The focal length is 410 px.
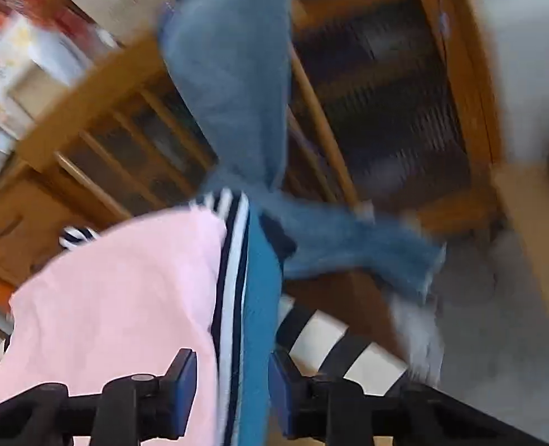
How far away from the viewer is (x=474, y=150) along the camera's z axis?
69.8 centimetres

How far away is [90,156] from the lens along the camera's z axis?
2.117 ft

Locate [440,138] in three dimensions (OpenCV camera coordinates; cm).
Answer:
(29.5, -15.2, 68.7)

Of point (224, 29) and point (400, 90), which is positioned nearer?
point (224, 29)

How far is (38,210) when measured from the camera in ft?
2.671

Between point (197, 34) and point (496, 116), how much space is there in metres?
0.510

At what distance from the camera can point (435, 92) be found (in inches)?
24.18

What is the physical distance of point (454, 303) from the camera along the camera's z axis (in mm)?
952

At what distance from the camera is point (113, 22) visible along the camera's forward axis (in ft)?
1.911

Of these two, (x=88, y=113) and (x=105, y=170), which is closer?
(x=88, y=113)

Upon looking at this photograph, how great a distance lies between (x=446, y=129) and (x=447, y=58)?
0.142 metres

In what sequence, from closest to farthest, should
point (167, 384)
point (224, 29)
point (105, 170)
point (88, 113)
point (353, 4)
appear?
1. point (167, 384)
2. point (224, 29)
3. point (353, 4)
4. point (88, 113)
5. point (105, 170)

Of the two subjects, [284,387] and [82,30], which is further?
[82,30]

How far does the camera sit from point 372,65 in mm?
579

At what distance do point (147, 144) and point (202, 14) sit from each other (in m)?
0.316

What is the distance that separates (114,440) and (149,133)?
64.3 centimetres

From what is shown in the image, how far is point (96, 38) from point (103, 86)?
12.7 cm

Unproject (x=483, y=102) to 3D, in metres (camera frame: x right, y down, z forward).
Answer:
(0.351, -0.205, 0.614)

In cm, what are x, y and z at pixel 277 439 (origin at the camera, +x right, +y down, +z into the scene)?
(0.4, 13.5, 23.6)

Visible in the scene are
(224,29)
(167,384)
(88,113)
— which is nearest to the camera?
(167,384)

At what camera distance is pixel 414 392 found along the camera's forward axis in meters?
0.086

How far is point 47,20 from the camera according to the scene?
1.832 ft

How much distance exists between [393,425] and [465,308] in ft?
3.180
